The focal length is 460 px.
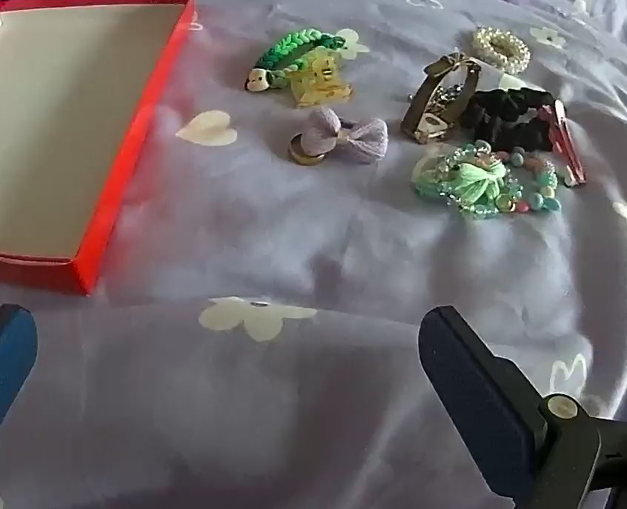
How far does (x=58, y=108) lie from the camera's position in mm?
264

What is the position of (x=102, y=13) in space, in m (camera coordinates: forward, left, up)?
(0.337, 0.185, 0.214)

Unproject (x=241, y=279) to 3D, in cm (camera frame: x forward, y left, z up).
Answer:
(20.2, 3.2, -1.1)

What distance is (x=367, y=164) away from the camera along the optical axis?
0.853 ft

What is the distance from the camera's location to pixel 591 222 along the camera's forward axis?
9.41 inches

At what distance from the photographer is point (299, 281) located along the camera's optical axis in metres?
0.206

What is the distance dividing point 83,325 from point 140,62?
0.754 feet

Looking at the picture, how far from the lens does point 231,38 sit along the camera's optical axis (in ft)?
1.090

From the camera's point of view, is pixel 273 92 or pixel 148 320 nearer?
pixel 148 320

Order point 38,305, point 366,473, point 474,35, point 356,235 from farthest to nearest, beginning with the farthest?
point 474,35, point 356,235, point 38,305, point 366,473

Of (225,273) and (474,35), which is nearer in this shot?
(225,273)

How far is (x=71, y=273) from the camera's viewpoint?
0.173 metres

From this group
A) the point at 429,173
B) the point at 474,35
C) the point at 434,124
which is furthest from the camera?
the point at 474,35

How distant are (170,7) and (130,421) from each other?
1.132 ft

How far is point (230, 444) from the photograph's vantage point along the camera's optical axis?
13.5 cm

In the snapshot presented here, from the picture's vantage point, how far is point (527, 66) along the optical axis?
35.3 centimetres

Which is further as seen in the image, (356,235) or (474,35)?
(474,35)

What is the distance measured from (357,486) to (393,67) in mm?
290

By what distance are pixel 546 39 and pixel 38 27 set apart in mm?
509

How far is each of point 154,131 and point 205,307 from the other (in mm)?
143

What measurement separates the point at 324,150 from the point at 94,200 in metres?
0.131

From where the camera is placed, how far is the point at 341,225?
225 mm

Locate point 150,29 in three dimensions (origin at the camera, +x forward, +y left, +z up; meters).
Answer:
(0.331, 0.133, 0.187)
